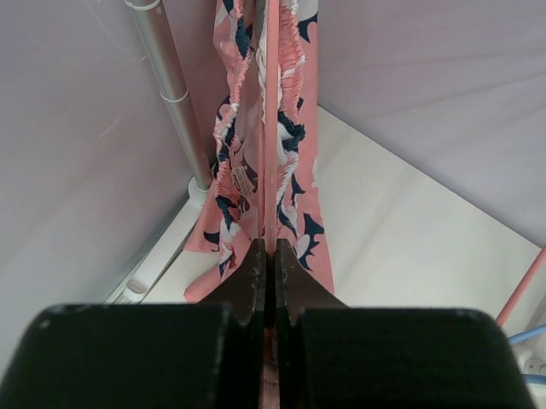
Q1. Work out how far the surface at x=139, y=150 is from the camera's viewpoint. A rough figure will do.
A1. That's 33 centimeters.

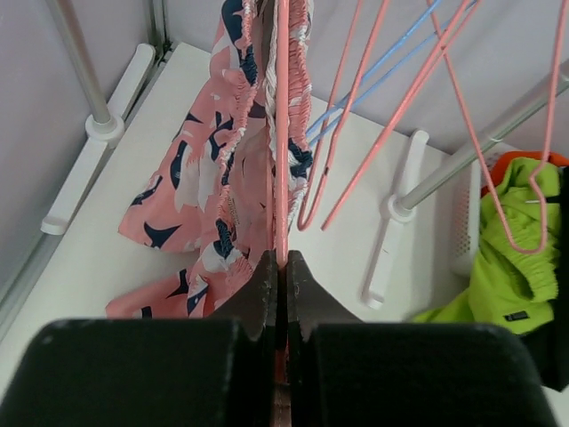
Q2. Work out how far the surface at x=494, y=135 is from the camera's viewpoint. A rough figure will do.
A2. That's 39 centimeters.

